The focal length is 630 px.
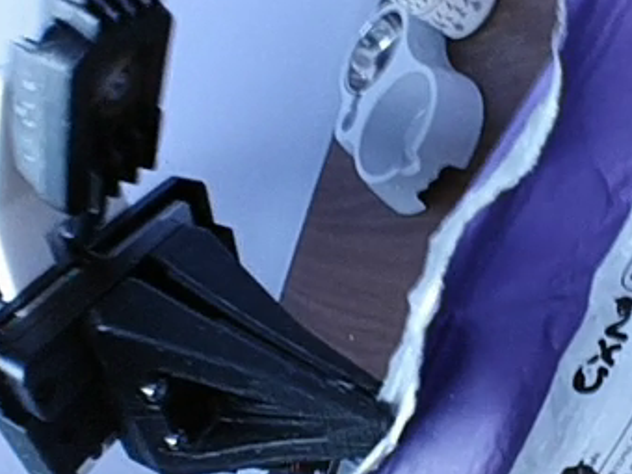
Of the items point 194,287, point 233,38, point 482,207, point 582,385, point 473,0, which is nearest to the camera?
point 482,207

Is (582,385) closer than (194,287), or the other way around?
(582,385)

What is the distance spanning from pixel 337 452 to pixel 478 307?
55 mm

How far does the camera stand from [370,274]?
2.247 feet

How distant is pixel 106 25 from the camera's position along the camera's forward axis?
120 millimetres

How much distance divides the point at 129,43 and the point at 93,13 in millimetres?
13

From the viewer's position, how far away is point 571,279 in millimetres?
135

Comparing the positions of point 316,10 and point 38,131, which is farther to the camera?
point 316,10

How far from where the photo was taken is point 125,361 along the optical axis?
156 mm

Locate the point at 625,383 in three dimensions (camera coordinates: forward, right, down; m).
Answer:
(0.148, 0.079, 0.040)

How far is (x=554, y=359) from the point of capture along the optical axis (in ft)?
0.453

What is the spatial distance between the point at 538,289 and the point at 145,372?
98 millimetres

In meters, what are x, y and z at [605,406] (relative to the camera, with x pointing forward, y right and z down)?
(0.149, 0.073, 0.046)

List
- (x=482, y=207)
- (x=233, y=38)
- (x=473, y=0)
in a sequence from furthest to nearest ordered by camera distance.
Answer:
(x=233, y=38) → (x=473, y=0) → (x=482, y=207)

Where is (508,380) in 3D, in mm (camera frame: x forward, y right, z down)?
(135, 42, 33)

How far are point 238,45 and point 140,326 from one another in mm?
786

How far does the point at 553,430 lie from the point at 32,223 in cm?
14.6

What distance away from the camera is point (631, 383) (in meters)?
0.149

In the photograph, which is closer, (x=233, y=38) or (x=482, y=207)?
(x=482, y=207)

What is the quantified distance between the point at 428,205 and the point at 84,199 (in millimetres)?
515

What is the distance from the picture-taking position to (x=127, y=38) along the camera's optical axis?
5.05 inches

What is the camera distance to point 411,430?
0.144 meters

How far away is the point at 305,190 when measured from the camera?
3.062 feet
